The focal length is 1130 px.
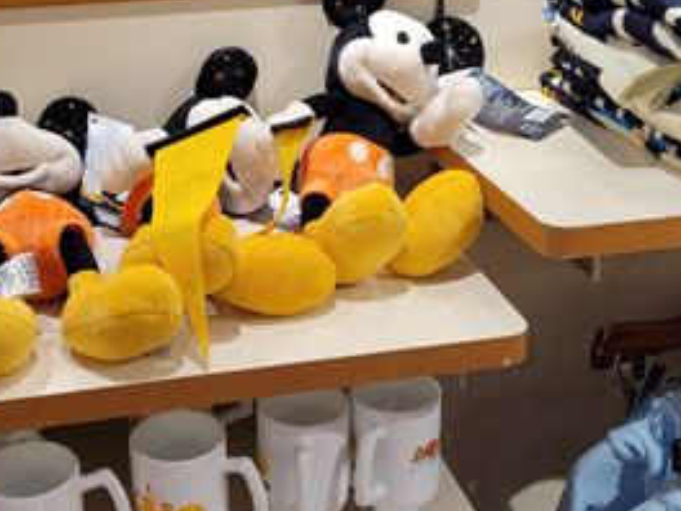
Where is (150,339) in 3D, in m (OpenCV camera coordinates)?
(-0.14, 0.06, 0.84)

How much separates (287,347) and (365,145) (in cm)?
24

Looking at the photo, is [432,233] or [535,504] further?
[535,504]

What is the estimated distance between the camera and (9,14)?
1.07 meters

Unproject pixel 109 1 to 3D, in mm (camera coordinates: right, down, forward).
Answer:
(-226, -249, 1086)

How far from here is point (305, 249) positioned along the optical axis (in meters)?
0.91

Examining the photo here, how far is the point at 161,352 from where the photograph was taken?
886 mm

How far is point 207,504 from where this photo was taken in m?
0.98

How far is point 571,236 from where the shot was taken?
891mm

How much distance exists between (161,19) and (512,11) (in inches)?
14.9

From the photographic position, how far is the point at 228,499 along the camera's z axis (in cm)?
110

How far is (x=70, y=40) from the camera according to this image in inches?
43.1

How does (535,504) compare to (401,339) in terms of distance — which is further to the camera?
(535,504)

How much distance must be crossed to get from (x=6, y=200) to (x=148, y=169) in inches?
5.4

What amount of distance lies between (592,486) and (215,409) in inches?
16.0

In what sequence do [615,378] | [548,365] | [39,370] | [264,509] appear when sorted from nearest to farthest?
[39,370] < [264,509] < [615,378] < [548,365]

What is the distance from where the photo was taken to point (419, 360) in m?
0.91

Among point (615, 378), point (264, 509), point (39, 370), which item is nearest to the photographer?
point (39, 370)

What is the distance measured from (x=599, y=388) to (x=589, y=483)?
13.6 inches

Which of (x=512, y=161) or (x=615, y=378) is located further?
(x=615, y=378)

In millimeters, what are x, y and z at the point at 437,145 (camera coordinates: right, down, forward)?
(90, -103, 1052)

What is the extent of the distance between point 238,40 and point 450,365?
1.41 ft

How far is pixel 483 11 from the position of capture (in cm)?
120
